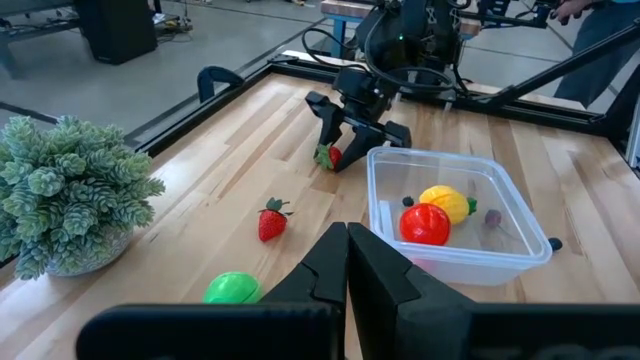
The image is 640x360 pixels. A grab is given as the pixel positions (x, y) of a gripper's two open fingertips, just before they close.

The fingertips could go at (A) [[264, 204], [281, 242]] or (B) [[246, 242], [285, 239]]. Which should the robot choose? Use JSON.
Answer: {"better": "A", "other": "slips"}

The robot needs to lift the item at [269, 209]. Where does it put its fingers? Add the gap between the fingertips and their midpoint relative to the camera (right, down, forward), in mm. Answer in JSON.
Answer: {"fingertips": [[251, 223], [295, 223]], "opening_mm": 51, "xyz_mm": [-58, 47, 383]}

